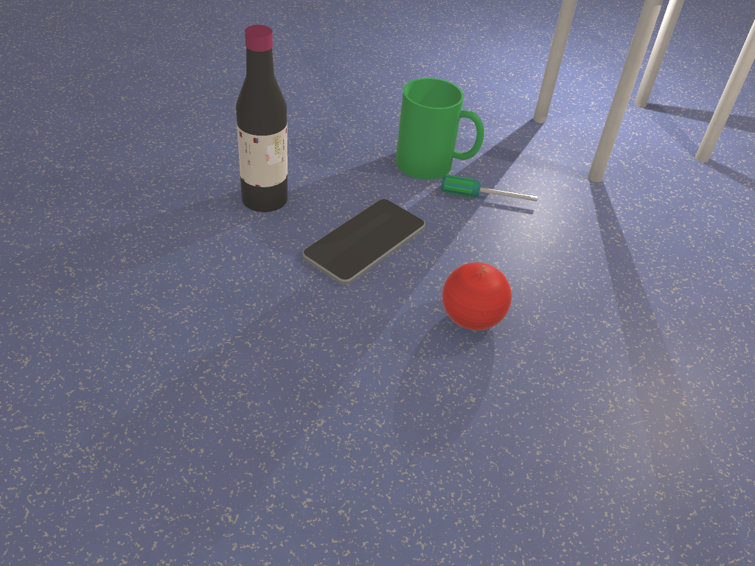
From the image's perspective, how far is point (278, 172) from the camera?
3.074 feet

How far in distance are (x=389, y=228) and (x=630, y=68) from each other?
366 mm

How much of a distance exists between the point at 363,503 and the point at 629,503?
0.811 ft

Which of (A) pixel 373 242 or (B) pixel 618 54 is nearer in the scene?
(A) pixel 373 242

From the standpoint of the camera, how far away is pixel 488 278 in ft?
2.65

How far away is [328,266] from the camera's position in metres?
0.89

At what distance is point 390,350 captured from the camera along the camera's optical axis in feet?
2.68

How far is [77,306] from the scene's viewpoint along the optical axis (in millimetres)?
828

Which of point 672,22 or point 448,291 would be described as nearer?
point 448,291

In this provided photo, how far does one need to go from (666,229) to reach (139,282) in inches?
26.63

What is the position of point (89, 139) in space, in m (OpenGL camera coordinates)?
(-0.404, 0.201, -1.058)

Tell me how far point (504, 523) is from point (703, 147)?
712 millimetres

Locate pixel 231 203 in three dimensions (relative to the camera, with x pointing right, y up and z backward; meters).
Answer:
(-0.189, 0.104, -0.979)

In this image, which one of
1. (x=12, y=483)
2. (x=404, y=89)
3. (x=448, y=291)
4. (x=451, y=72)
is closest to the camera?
(x=12, y=483)

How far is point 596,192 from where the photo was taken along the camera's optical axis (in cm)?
105.6

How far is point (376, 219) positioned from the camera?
96.4cm

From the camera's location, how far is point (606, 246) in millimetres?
972
